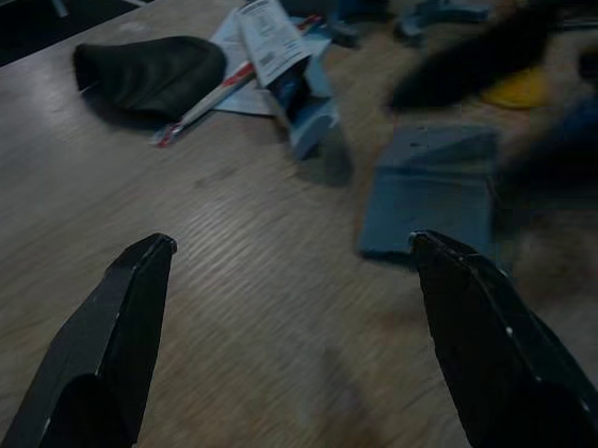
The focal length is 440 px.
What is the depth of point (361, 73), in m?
0.282
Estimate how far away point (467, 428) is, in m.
0.079
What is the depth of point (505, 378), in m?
0.068
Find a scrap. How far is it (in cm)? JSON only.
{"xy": [430, 186], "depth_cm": 18.5}
